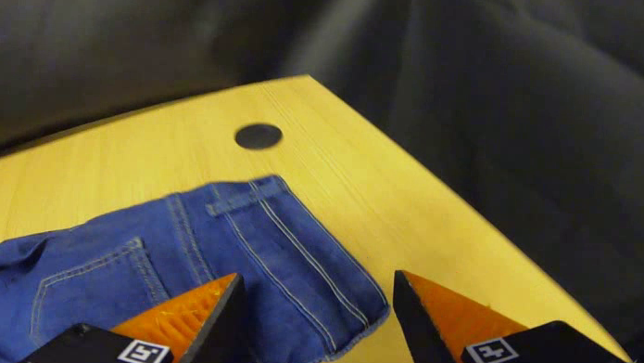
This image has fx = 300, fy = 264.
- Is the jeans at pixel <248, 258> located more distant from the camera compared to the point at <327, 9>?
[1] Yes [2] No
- [2]
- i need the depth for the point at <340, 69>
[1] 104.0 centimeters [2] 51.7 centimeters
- [2]
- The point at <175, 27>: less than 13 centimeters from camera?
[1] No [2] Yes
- [1]
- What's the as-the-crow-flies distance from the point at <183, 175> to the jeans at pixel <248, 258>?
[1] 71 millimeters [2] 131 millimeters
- [2]
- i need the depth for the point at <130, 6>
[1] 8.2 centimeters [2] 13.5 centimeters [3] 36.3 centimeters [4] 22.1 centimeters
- [4]
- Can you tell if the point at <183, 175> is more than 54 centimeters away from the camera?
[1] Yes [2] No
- [2]
